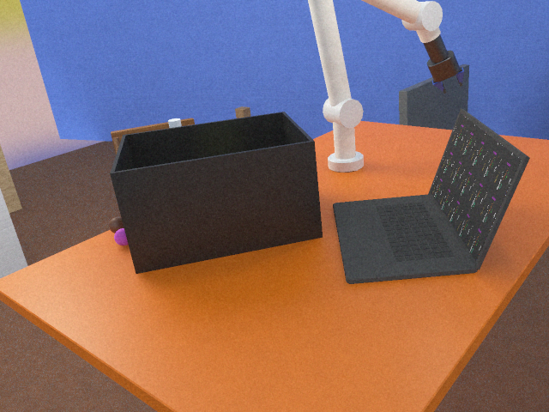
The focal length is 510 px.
**Question:** Is the laptop at pixel (437, 217) set back farther from the camera than the spot at pixel (171, 157)? Answer yes or no.
**Answer:** No.

**Question:** Is the spot at pixel (408, 370) set back farther from the camera than the spot at pixel (167, 227)? Answer yes or no.
**Answer:** No.

**Question:** Is the spot at pixel (356, 208) set back farther from the camera than the spot at pixel (468, 246)? Answer yes or no.
**Answer:** Yes.

**Question:** Is the spot at pixel (260, 255) set back farther from the camera than the spot at pixel (473, 363)? Answer yes or no.
**Answer:** No.

**Question:** What is the Euclidean distance between the spot at pixel (167, 227) and the laptop at pixel (437, 217)?
**Answer:** 58.1 cm.

